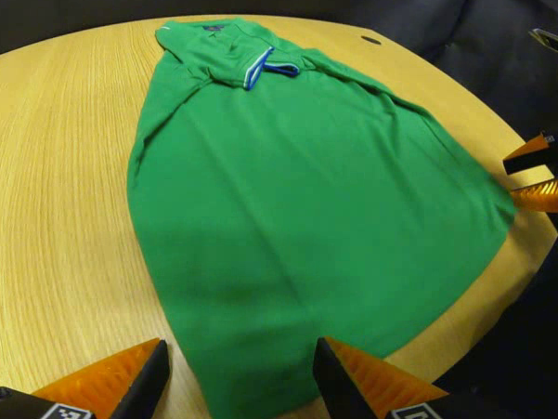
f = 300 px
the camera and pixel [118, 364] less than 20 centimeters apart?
Yep
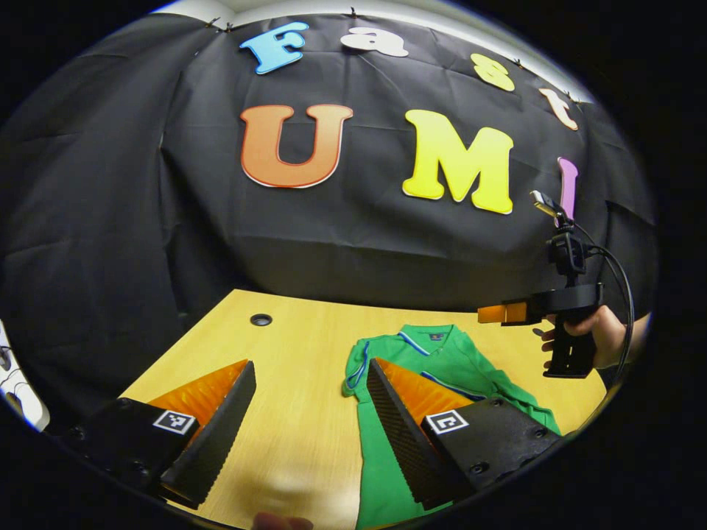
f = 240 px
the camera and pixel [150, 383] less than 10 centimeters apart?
Nope
